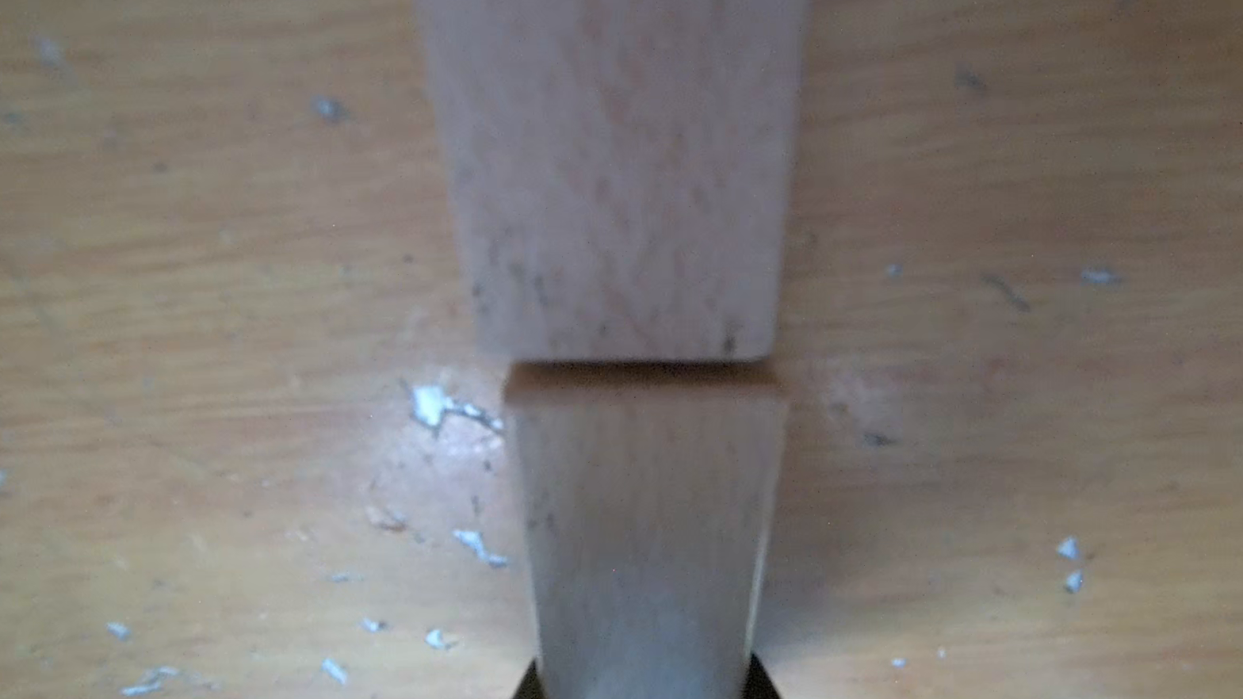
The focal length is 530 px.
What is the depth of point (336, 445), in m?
0.076
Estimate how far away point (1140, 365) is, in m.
0.068
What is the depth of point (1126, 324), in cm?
6.5
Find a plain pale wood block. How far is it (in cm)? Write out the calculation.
Location: (621, 567)
Edge pixels: (534, 602), (756, 602)
Size in the image = 756 − 534 = 222 px
Physical size ≈ 3.0 cm
Distance = focal length × physical size / size in the image = 530 × 3.0 / 222 = 7.2 cm
